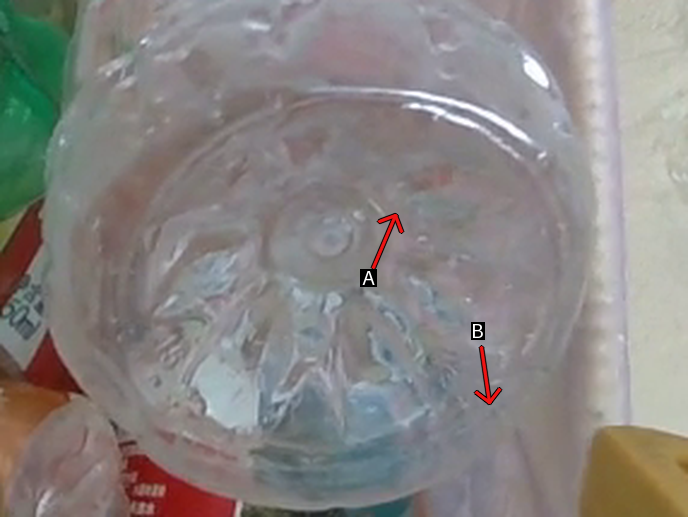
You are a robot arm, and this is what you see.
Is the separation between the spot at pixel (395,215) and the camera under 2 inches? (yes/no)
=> No.
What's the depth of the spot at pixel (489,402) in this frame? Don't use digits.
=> Four inches.
